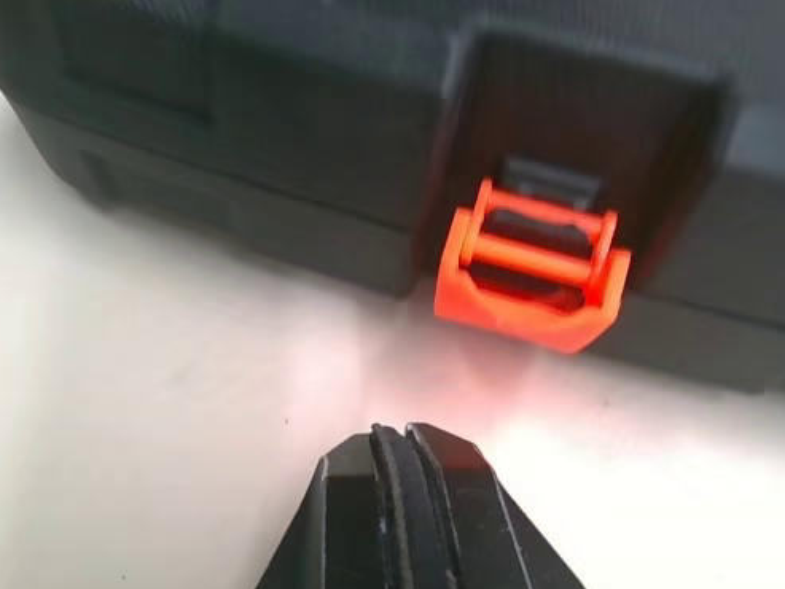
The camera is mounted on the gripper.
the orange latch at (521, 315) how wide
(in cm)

3 cm

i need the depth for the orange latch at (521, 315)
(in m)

0.09 m

